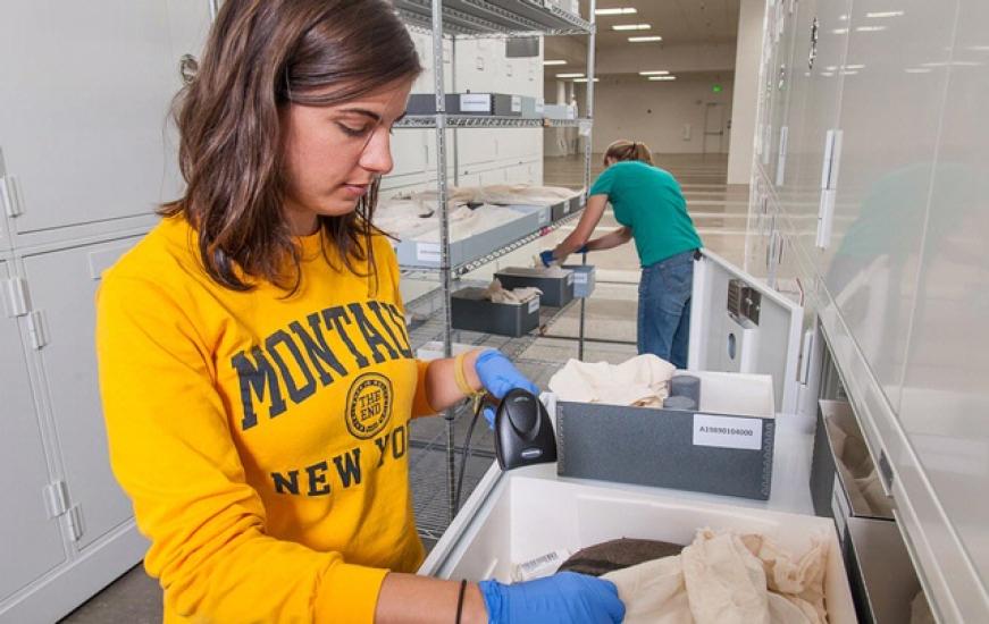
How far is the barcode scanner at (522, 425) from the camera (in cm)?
107.0
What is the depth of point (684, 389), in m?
1.47
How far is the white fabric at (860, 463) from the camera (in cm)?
107.0
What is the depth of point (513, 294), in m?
3.31
